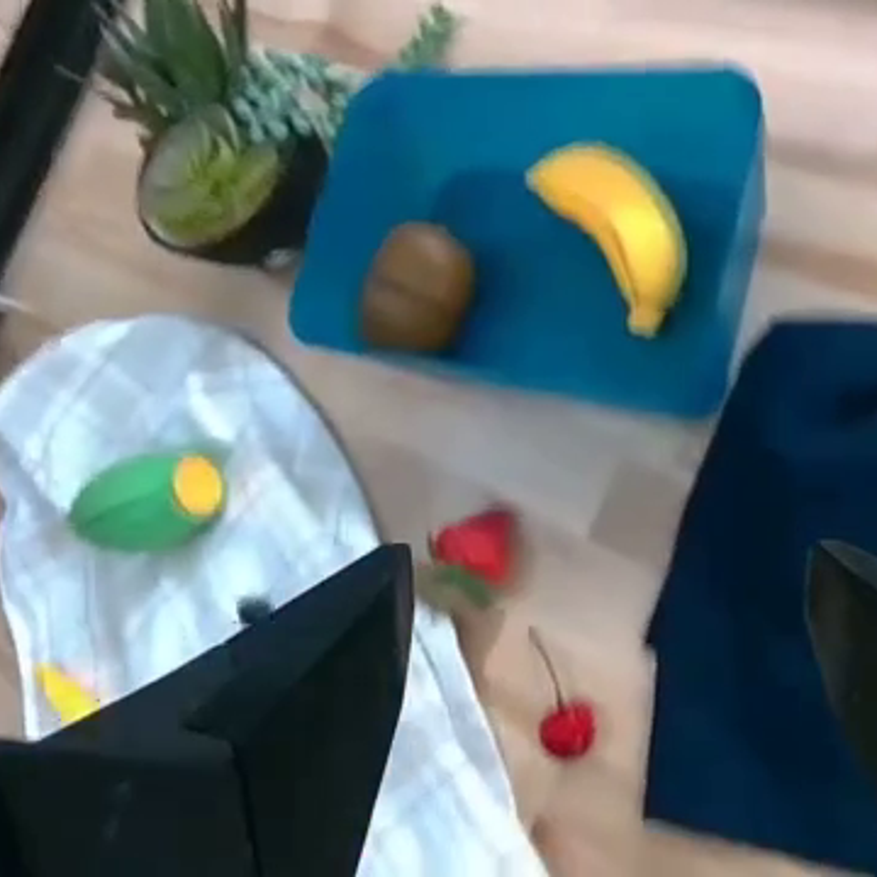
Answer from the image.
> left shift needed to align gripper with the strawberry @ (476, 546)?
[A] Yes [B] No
[A]
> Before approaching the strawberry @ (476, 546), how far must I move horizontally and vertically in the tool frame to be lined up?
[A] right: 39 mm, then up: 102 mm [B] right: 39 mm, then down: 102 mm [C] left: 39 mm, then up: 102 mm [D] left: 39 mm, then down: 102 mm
[D]
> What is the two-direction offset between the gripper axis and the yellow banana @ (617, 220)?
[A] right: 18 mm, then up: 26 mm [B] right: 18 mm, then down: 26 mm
[A]
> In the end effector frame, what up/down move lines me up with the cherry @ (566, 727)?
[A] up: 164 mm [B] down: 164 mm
[B]
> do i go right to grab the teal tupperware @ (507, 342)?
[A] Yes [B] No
[B]
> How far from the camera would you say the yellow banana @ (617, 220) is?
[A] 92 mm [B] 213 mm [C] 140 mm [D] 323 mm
[D]
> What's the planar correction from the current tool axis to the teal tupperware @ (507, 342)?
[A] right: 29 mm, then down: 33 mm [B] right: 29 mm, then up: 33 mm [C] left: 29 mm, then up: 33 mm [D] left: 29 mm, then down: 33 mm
[D]
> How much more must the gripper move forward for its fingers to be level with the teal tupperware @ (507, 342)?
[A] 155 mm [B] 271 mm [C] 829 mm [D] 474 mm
[B]
